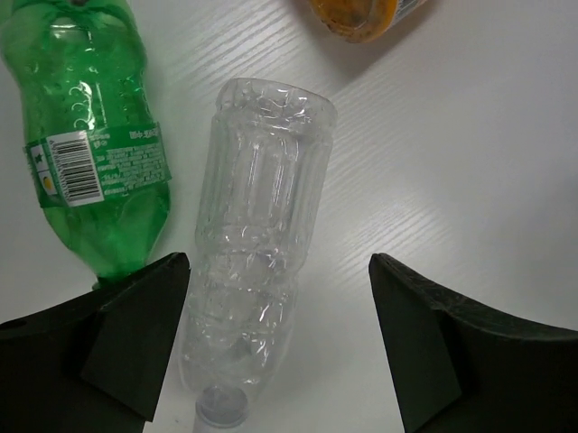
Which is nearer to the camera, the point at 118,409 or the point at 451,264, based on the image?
the point at 118,409

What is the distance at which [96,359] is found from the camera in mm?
82

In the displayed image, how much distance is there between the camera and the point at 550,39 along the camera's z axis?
0.739 ft

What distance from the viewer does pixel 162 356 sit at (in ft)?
0.402

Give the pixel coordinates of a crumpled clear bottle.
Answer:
(257, 234)

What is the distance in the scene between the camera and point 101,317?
0.084 metres

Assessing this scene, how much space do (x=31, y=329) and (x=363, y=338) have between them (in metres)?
0.217

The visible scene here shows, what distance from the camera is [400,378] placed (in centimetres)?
11.2

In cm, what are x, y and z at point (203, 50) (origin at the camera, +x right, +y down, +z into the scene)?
(-5.0, -9.9, 20.1)

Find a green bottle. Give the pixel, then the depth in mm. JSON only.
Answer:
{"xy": [90, 135], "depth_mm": 150}

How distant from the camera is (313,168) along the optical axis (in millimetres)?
220

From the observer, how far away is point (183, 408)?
244 millimetres

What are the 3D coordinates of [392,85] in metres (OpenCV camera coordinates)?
(0.063, -0.085, 0.219)

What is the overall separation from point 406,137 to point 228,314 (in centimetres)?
15.4

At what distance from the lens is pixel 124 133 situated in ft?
0.515

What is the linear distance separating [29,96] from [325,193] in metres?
0.159

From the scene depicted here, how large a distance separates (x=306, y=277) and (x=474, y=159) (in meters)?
0.137

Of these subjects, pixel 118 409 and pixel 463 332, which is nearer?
pixel 463 332
